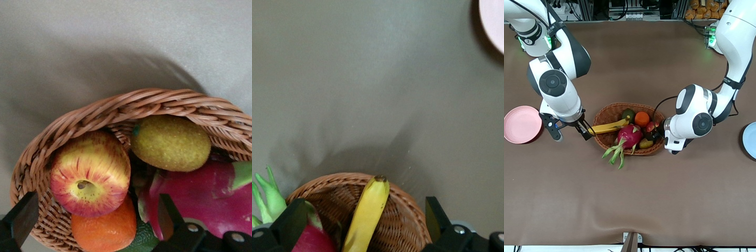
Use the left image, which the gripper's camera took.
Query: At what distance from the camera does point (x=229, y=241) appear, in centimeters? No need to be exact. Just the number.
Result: 10
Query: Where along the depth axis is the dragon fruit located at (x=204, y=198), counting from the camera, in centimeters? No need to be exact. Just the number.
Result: 17
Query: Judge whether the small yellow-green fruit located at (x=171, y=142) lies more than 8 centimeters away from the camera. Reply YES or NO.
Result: YES
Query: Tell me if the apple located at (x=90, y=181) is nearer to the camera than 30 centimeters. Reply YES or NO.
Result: YES
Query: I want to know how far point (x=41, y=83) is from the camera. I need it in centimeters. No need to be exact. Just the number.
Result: 18
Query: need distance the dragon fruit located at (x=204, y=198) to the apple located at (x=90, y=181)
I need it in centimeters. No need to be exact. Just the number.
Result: 9
